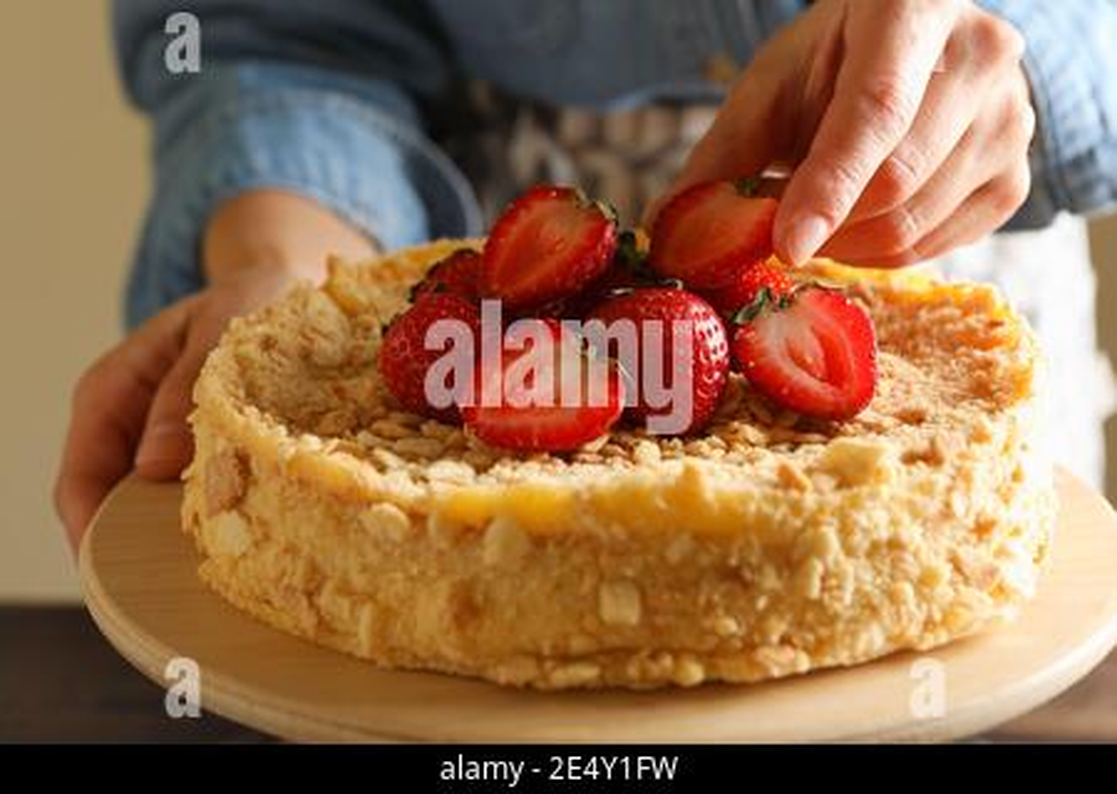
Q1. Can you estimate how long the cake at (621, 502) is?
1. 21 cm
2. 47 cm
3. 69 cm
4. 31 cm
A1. 1.

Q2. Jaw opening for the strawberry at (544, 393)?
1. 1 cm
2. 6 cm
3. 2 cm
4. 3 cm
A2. 4.

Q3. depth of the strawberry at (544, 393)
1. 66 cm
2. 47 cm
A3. 1.

